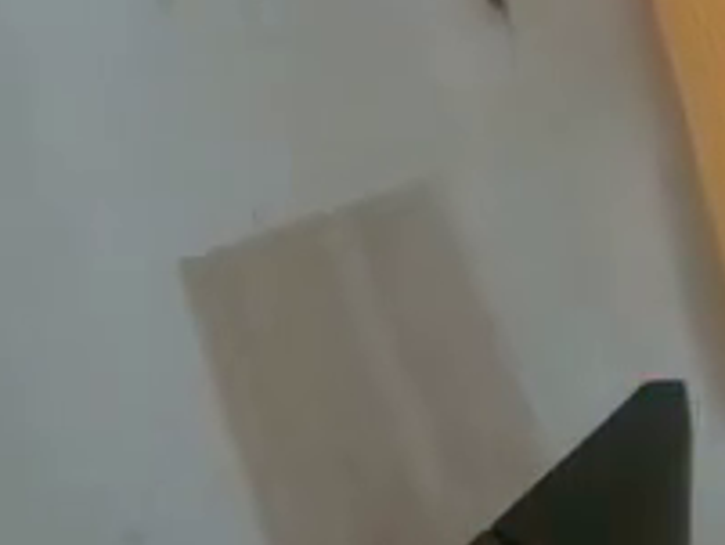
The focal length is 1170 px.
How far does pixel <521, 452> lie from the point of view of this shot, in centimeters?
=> 16.3
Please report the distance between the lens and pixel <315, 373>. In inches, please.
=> 6.7
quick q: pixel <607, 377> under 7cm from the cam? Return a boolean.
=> False
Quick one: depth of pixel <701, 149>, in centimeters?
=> 16.6
